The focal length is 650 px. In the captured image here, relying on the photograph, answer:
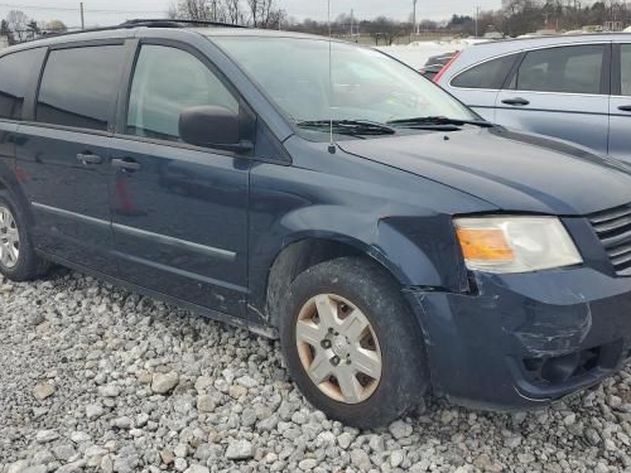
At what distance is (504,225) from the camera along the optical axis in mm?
2393

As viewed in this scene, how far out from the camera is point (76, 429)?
2.83m

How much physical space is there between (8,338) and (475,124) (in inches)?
115

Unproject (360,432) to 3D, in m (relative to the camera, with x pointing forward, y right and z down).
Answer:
(2.78, 0.19, 0.83)

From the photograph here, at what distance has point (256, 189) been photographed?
2.92 m

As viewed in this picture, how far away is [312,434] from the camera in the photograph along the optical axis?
2772mm

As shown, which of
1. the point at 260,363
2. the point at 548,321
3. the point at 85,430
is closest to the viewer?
the point at 548,321

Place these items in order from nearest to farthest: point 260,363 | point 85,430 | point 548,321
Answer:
point 548,321 < point 85,430 < point 260,363

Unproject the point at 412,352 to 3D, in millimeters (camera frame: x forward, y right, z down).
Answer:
(2527, 371, 446)

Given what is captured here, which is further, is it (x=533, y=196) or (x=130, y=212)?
(x=130, y=212)

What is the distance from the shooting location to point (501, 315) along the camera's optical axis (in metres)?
2.34

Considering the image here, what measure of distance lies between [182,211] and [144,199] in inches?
11.9

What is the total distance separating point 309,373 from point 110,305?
6.01 ft

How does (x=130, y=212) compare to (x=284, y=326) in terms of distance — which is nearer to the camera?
(x=284, y=326)

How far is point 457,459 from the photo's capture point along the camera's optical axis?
8.64 feet

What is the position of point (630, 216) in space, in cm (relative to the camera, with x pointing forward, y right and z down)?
(270, 129, -8)

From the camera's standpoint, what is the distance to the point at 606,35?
229 inches

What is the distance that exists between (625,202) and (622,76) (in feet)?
11.4

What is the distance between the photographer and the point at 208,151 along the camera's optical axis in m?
3.12

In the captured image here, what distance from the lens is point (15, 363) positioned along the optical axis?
341 centimetres

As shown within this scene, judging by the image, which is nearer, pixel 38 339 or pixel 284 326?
pixel 284 326

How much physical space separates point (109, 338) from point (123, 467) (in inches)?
50.6

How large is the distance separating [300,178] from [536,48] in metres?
4.15
